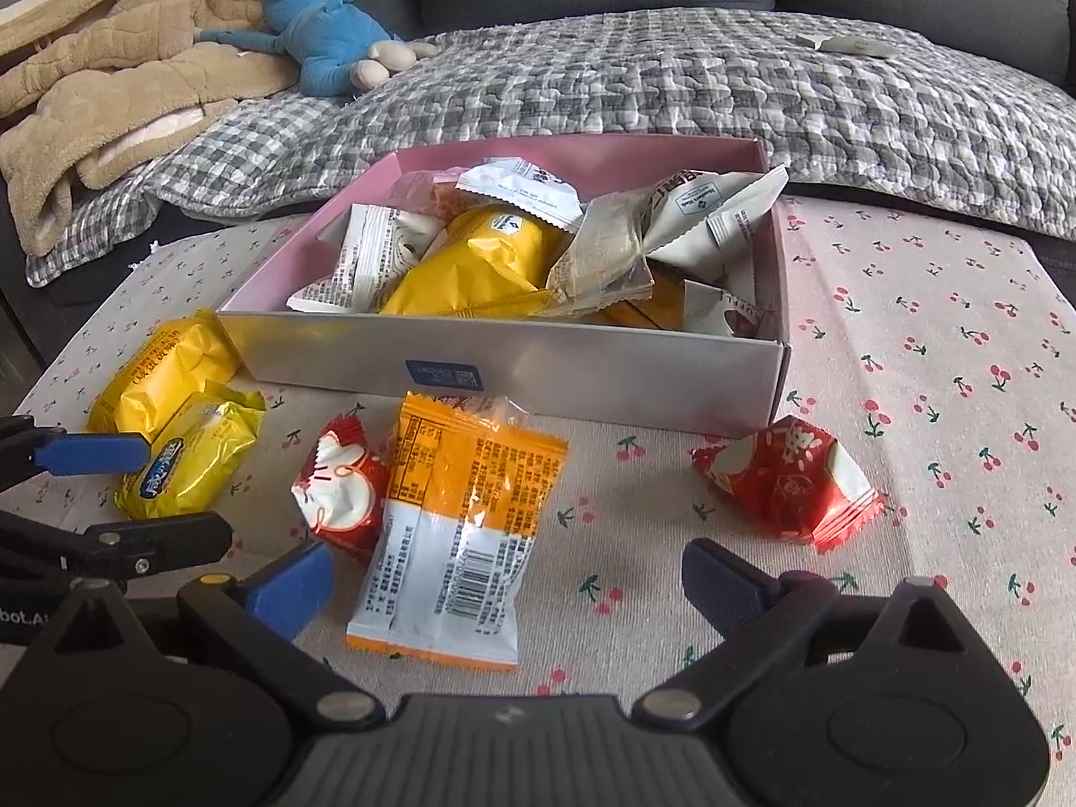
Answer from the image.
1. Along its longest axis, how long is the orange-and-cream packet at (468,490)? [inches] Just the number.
2.9
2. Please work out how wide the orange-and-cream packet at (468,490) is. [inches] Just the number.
1.6
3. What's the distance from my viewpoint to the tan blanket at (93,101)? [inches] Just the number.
19.9
